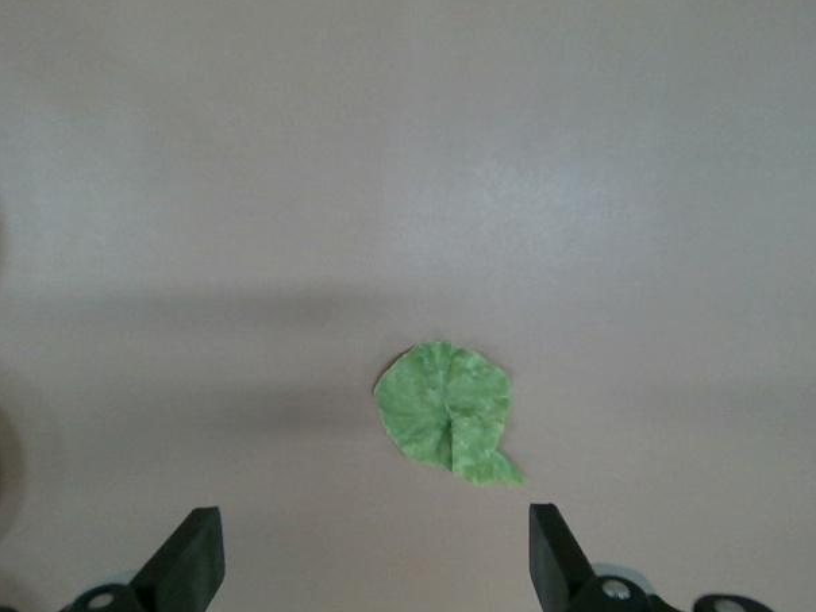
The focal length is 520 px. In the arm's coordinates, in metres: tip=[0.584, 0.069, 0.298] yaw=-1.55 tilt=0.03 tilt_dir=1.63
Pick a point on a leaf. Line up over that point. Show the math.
Leaf: at (442, 395)
Going straight down, the gripper lands at: (406, 355)
Offset right in the picture ≈ 0.029 m
Offset up in the picture ≈ -0.033 m
Picture right, in the arm's axes = (cos(yaw), sin(yaw)) = (cos(-1.55), sin(-1.55)) = (0.021, -1.000)
Picture up, in the arm's axes = (-sin(yaw), cos(yaw)) = (1.000, 0.021)
Move = offset right × picture right + offset up × picture up = 0.029 × (0.021, -1.000) + (-0.033) × (1.000, 0.021) = (-0.032, -0.030) m
Goal = tip + move = (0.584, 0.069) + (-0.032, -0.030) = (0.552, 0.039) m
Length of the move = √((-0.032)² + (-0.030)²) = 0.044 m
Lined up to begin with (within 0.02 m)? 0.044 ≥ 0.02, so no
